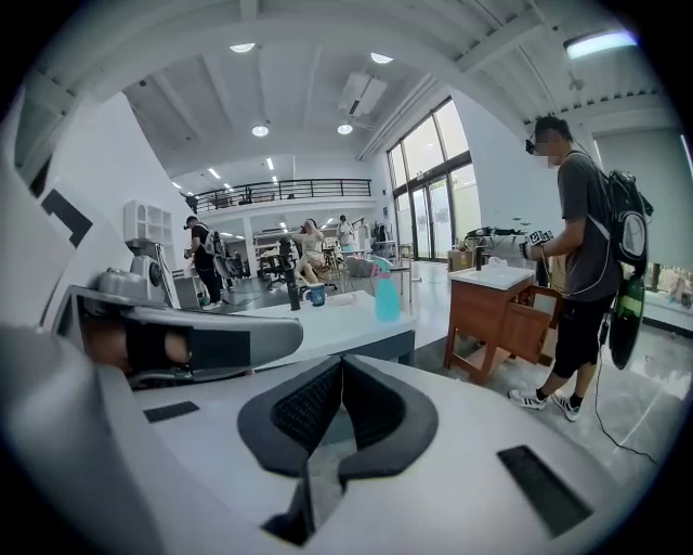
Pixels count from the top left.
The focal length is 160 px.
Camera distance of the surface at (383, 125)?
3.762m
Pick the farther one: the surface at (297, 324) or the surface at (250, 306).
the surface at (250, 306)
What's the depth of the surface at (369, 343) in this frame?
0.420m
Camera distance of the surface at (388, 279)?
0.486m
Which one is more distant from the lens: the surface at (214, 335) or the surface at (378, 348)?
the surface at (378, 348)
